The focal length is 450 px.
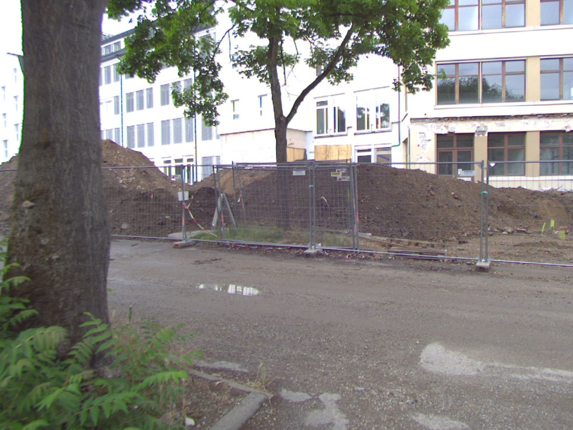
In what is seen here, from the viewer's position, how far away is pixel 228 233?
38.9 ft

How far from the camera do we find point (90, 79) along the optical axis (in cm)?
278

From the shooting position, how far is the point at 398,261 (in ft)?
29.9

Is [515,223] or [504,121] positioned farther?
[504,121]

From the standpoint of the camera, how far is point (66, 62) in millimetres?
2658

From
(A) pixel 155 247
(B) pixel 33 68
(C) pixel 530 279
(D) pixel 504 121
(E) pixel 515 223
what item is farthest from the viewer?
(D) pixel 504 121

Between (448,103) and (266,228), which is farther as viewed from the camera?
(448,103)

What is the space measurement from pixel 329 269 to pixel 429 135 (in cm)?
2082

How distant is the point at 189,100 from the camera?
47.3 feet

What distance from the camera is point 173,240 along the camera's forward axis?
1124cm

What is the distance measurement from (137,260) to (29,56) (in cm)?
705

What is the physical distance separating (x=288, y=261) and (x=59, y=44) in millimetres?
6828

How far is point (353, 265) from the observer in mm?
8623

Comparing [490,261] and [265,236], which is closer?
[490,261]

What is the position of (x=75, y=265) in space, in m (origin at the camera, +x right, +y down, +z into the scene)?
(-4.03, 0.93, 8.60)

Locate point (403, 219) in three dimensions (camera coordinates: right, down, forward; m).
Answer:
(3.54, 0.11, 13.53)

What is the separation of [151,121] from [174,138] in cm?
464

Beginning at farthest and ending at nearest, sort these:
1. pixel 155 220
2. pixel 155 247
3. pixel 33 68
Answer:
pixel 155 220 > pixel 155 247 > pixel 33 68

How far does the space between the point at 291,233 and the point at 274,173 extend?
68.9 inches

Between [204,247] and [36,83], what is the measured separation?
8.36 m

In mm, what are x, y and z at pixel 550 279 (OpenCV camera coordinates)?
(4366, 1030, 7444)

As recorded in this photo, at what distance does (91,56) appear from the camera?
2.77m

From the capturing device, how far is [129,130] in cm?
5319
